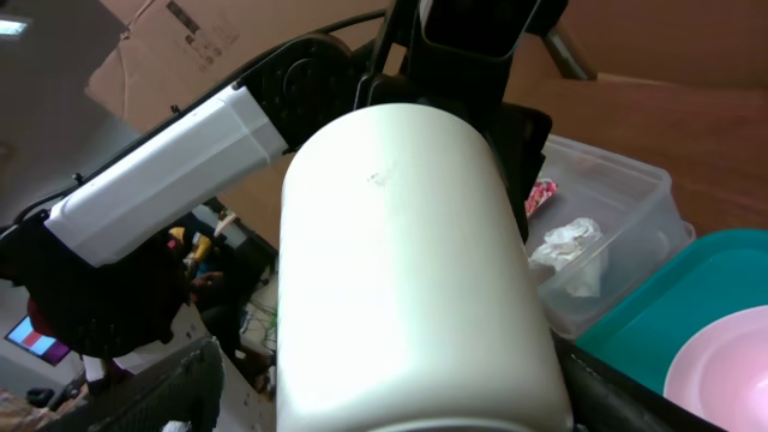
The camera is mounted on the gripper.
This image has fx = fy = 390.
<question>sideways and vertical correction to aim the gripper at the pale pink plate near (715, 384)? A rough figure will do. Say it as you would aloud.</question>
<answer>Right by twenty-seven centimetres and down by nineteen centimetres</answer>
<question>How far must the end effector move forward until its tips are level with the teal tray near (711, 283)? A rough figure will do. Say it as you would aloud.</question>
<answer>Twenty-five centimetres</answer>
<question>Work out how far left or right the teal tray near (711, 283) is from the claw. A rough figure will do. Say it as you would aloud.</question>
<answer>Right by thirty-three centimetres</answer>
